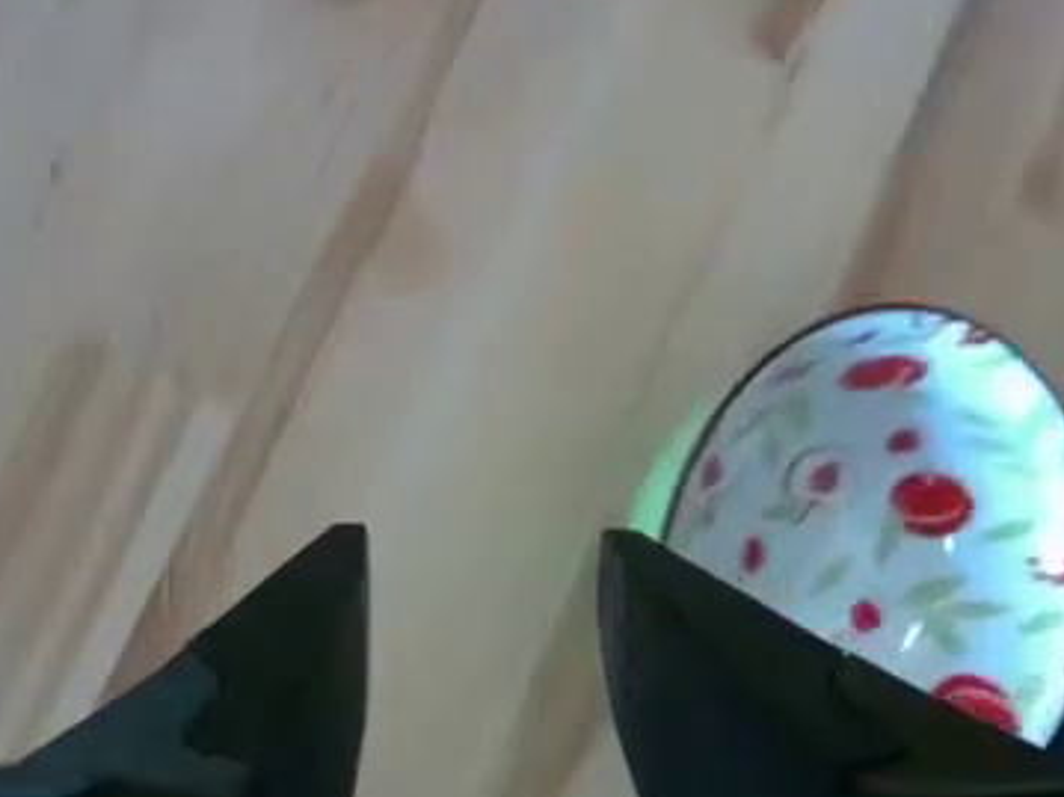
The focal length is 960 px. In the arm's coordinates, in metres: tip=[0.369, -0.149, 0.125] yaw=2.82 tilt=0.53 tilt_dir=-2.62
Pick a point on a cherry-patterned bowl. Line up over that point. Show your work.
Cherry-patterned bowl: pixel (875, 496)
Spot straight below the gripper: (273, 517)
Error right in the picture ≈ 0.149 m
Error up in the picture ≈ 0.004 m
Picture right, in the arm's axes = (cos(yaw), sin(yaw)) = (cos(2.82), sin(2.82)) = (-0.949, 0.316)
Picture up, in the arm's axes = (-sin(yaw), cos(yaw)) = (-0.316, -0.949)
Move = error right · picture right + error up · picture up = 0.149 · (-0.949, 0.316) + 0.004 · (-0.316, -0.949) = (-0.143, 0.043) m
Target = tip + move = (0.369, -0.149) + (-0.143, 0.043) = (0.226, -0.106) m
Length of the move = √((-0.143)² + 0.043²) = 0.149 m
Already lined up (within 0.02 m)? 0.149 ≥ 0.02, so no
